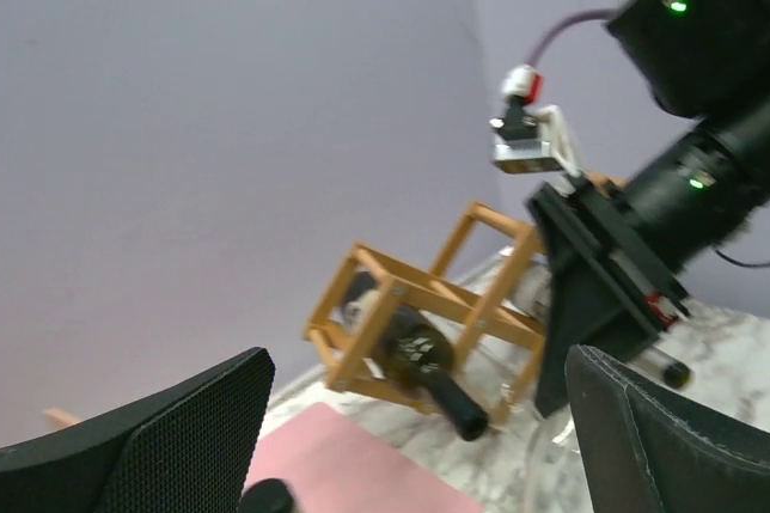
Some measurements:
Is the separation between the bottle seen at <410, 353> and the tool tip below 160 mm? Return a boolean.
false

